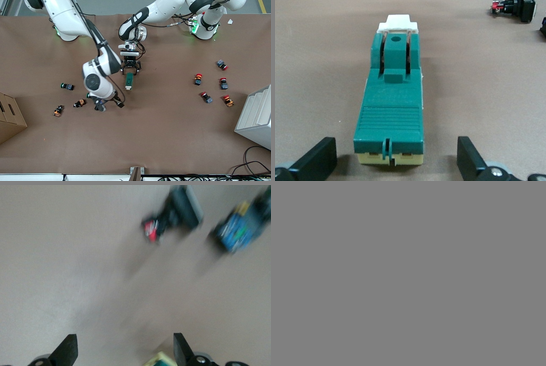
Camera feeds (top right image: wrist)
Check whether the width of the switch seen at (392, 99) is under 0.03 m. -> nope
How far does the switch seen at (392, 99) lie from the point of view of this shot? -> 0.146 m
